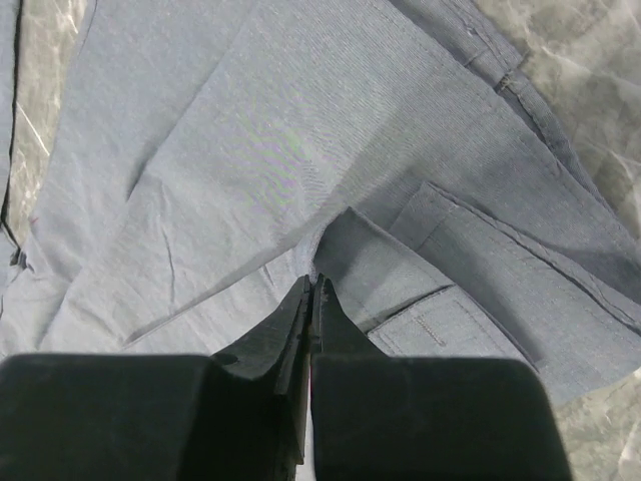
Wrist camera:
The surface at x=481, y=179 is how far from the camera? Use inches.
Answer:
6.7 in.
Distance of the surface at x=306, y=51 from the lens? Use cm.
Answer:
19.0 cm.
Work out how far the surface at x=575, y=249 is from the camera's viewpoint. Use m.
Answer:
0.162 m.
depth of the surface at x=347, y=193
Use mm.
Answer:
201 mm.
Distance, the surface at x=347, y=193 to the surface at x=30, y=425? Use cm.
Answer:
17.8 cm.
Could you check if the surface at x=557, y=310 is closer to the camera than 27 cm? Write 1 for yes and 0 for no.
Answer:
1
